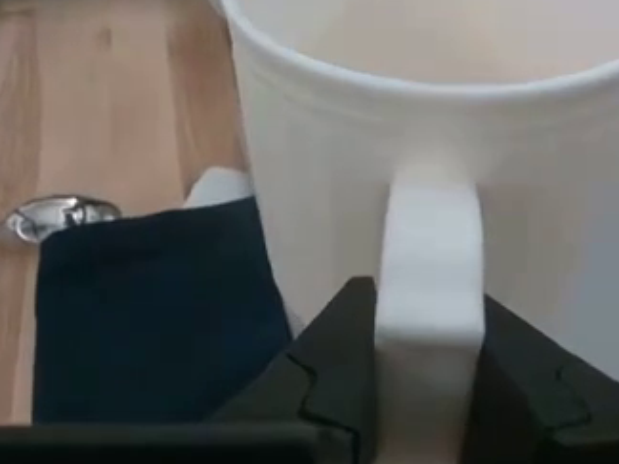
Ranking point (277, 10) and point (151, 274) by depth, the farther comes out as point (151, 274).
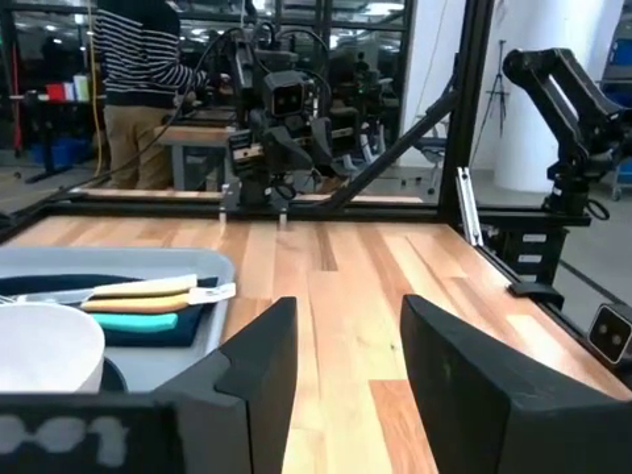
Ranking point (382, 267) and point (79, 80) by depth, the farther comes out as point (79, 80).
